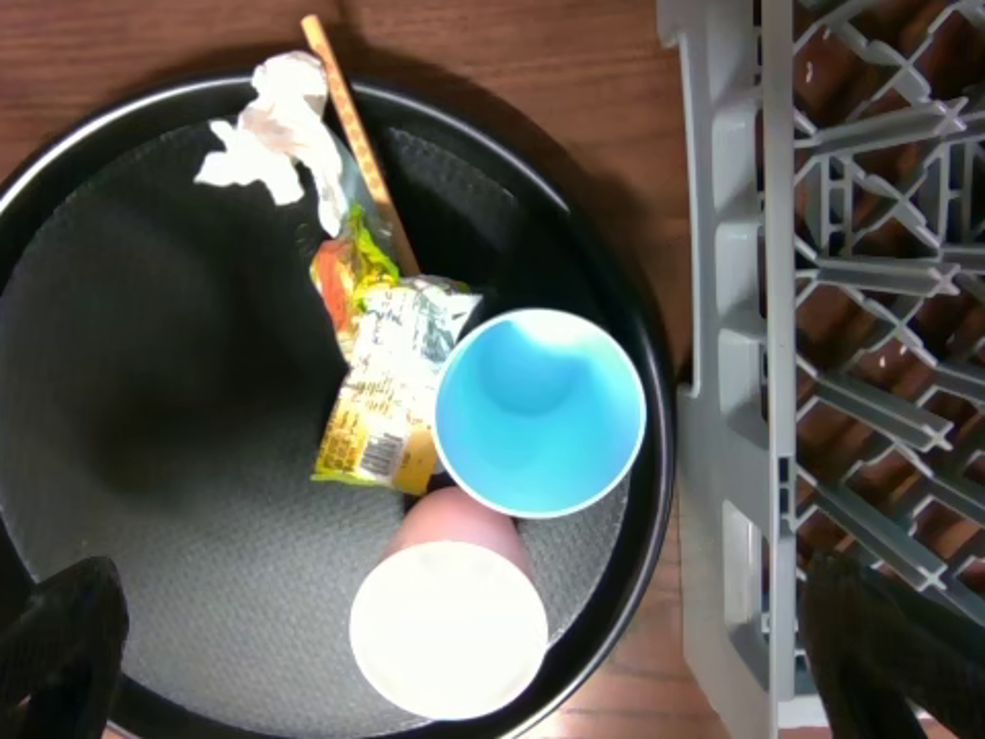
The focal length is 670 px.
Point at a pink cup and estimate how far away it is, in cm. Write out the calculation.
Position in the image: (448, 616)
Endpoints: (380, 563), (538, 667)
Apparent span = √((538 − 380)² + (667 − 563)²) = 189 px
Actual span ≈ 7.4 cm
Depth = focal length × actual span ÷ apparent span = 670 × 7.4 ÷ 189 = 26.2 cm
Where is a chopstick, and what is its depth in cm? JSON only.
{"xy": [314, 33], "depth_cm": 26.8}
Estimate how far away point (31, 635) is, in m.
0.074
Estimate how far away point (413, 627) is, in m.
0.259
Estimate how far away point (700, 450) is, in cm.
29.3
